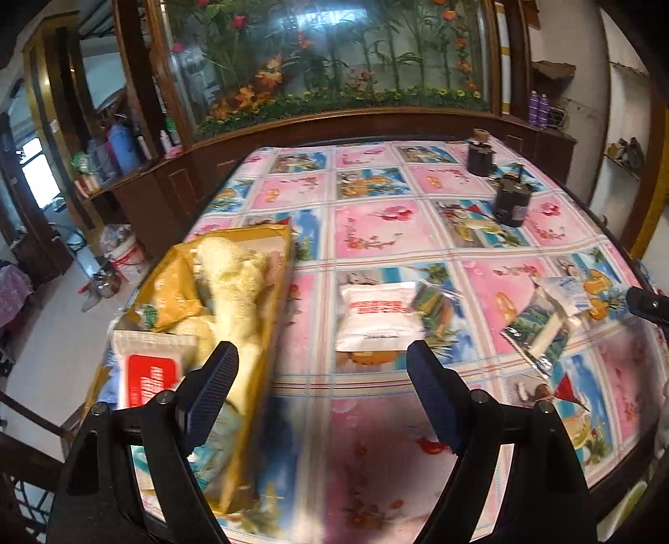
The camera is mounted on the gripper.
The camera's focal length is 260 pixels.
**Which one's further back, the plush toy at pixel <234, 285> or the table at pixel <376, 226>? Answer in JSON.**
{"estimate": "table"}

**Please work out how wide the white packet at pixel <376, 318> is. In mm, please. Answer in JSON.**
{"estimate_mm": 72}

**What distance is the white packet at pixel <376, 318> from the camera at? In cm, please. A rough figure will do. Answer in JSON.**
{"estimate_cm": 23}

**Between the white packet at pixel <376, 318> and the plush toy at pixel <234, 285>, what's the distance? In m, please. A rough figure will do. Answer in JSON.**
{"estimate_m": 0.13}

